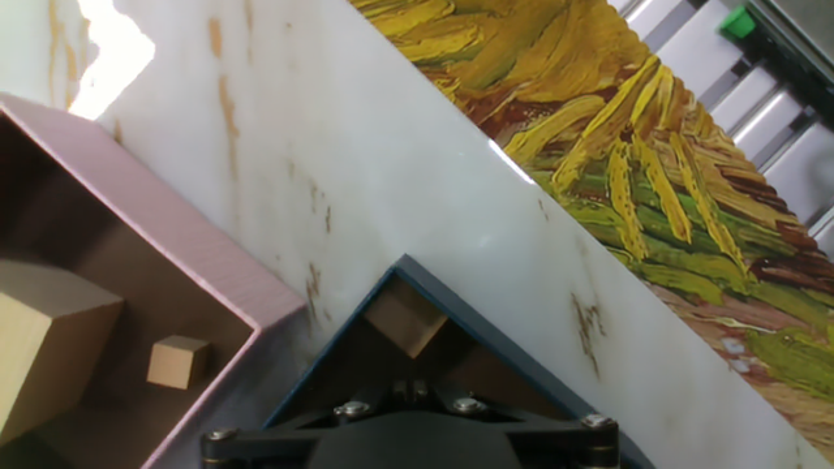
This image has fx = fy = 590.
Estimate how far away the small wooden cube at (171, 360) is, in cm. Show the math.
Actual size ≈ 2.5 cm
Endpoints: (151, 357), (205, 367)
Size in pixels = sqrt((205 - 151)^2 + (367 - 357)^2) = 55 px
Depth = focal length * actual size / size in pixels = 590 * 2.5 / 55 = 26.8 cm
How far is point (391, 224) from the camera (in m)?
0.29
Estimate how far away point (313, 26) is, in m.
0.29
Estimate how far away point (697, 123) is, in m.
0.29
